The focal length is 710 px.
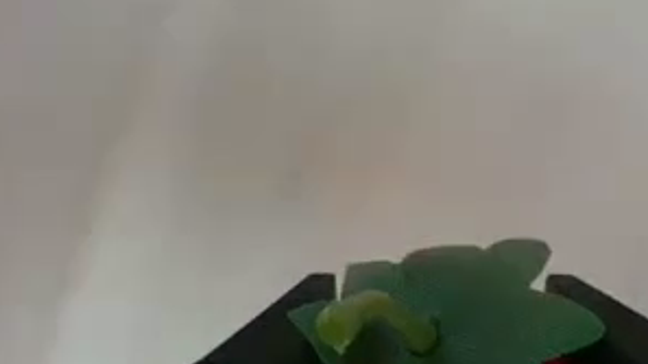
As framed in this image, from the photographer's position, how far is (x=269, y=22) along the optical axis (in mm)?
125

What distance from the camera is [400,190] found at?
0.135 meters

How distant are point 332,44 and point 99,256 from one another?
58 mm

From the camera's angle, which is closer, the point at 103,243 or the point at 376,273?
the point at 376,273

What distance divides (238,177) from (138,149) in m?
0.018

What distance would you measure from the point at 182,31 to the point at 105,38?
0.043ft

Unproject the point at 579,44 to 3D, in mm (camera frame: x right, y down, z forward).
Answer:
(48, -26, 130)

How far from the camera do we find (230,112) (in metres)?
0.129

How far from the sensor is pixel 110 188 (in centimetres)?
13.1

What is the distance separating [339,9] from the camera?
0.125 m

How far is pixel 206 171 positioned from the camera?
13.1cm

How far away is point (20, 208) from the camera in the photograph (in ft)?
0.430

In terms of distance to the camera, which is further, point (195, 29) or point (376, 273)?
point (195, 29)

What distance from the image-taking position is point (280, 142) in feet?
0.429

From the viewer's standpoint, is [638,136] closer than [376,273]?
No

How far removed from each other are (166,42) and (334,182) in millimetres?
39

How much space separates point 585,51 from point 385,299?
2.93 inches

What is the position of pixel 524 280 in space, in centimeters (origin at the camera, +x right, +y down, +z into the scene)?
(2.5, 1.2, 8.5)

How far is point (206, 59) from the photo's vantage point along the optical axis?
126 millimetres

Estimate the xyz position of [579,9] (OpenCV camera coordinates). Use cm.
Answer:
(4.8, -3.2, 12.8)

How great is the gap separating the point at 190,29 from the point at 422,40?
0.041m
